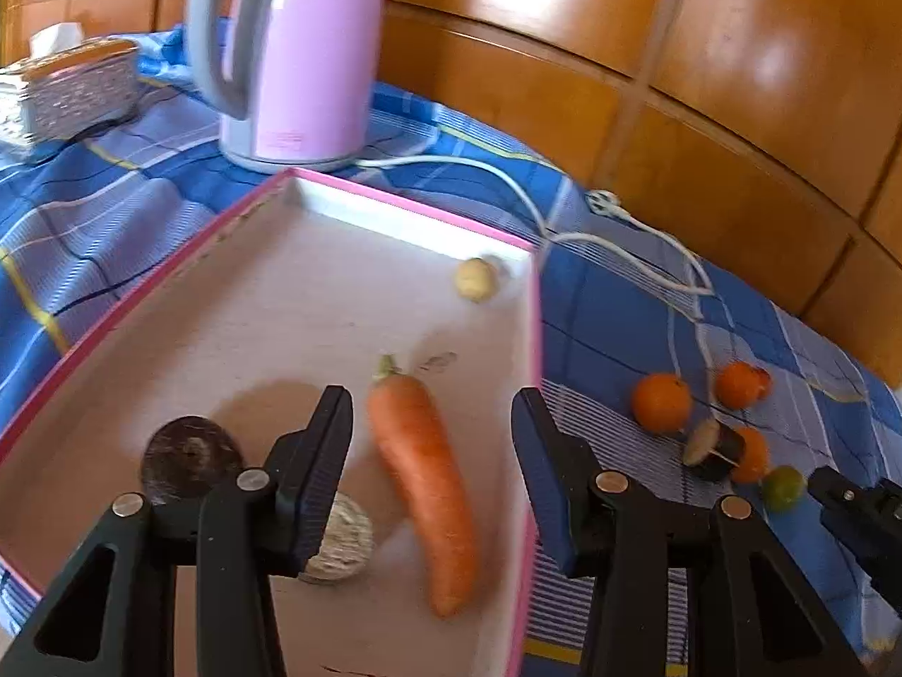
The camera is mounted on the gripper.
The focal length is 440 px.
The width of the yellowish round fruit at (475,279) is 2.8 centimeters.
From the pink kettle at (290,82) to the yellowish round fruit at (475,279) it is 21.2 centimeters.
